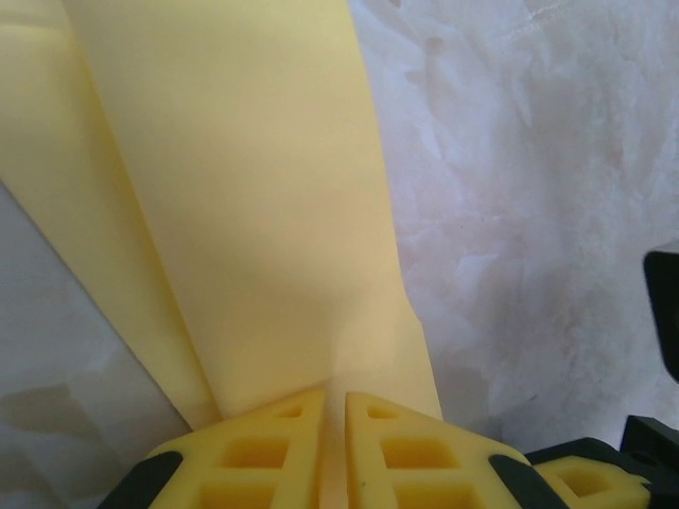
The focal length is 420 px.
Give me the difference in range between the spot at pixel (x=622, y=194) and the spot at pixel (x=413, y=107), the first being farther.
approx. 8.9 cm
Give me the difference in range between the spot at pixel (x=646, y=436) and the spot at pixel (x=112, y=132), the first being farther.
approx. 4.0 cm
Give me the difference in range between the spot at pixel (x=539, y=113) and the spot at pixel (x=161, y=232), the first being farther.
approx. 7.9 cm
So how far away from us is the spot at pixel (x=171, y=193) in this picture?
approx. 7.1 cm
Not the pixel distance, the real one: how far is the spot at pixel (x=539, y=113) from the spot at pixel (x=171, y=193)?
approx. 13.6 cm
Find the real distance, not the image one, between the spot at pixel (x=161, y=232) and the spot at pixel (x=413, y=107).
approx. 7.4 cm
